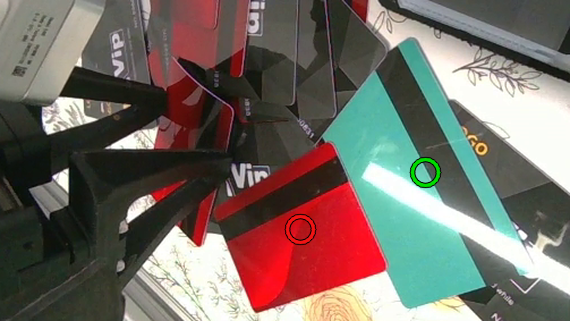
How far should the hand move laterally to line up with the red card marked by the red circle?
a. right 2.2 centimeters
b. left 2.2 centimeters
b
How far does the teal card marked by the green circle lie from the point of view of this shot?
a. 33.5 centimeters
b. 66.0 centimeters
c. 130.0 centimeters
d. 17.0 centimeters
d
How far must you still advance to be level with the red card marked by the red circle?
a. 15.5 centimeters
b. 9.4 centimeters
b
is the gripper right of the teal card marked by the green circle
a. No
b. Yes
a
